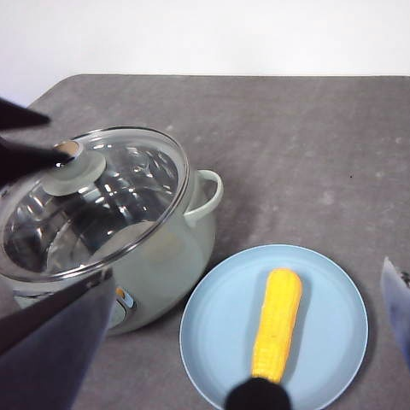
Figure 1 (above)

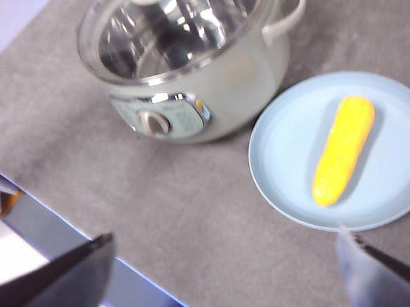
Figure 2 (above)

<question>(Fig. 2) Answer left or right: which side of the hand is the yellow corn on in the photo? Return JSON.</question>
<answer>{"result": "right"}</answer>
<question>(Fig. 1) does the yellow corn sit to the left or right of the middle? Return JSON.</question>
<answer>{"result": "right"}</answer>
